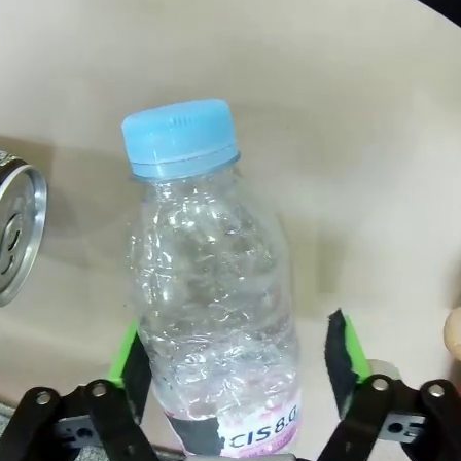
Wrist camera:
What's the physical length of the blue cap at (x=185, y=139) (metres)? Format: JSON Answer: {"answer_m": 0.029}
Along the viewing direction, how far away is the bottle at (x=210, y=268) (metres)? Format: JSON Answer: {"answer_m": 0.105}
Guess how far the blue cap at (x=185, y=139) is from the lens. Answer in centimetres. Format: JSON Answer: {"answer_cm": 9.0}
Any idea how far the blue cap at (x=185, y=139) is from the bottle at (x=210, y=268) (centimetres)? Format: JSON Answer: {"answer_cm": 3.6}
